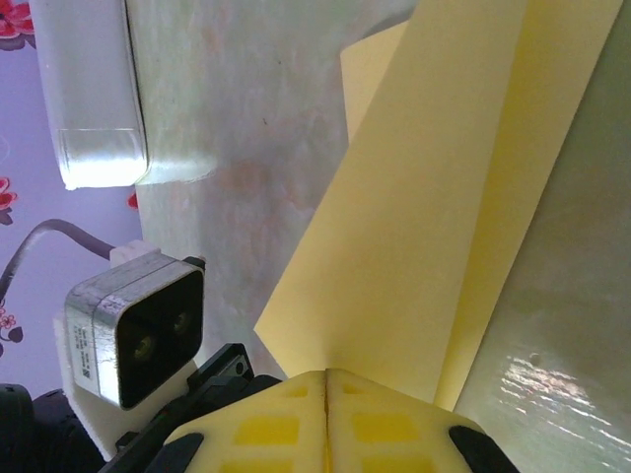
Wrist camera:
The surface at (47, 88) appears at a camera distance of 16.6 inches.
The surface at (395, 162) appears at a camera distance of 3.4 inches.
The surface at (301, 20) appears at a camera distance of 6.0 inches.
The surface at (302, 65) appears at a camera distance of 6.2 inches.
